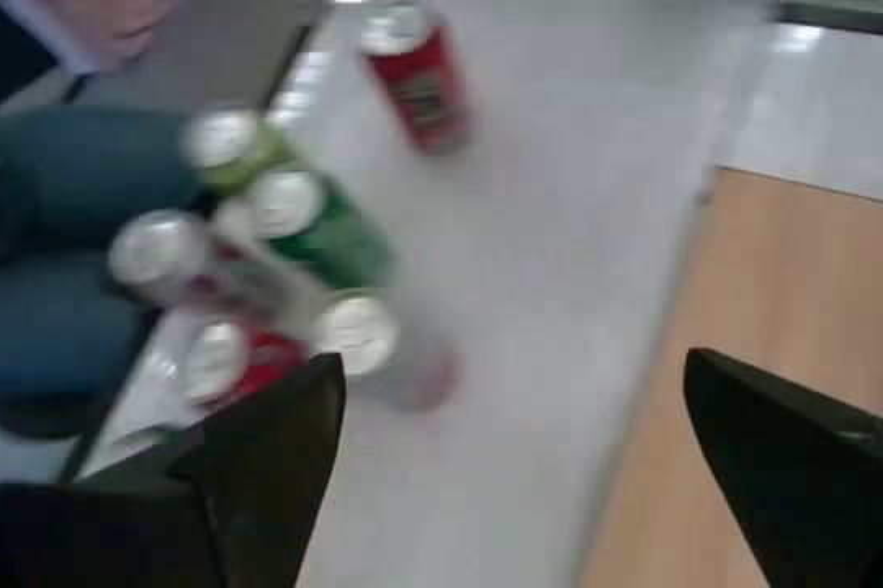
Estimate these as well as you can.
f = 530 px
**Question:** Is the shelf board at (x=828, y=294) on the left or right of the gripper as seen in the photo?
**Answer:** right

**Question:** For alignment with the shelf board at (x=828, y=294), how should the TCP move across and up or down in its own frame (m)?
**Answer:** right: 0.219; down: 0.061

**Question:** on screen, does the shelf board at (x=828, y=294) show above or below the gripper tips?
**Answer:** above

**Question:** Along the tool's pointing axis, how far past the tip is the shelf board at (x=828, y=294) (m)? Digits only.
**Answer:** 0.215

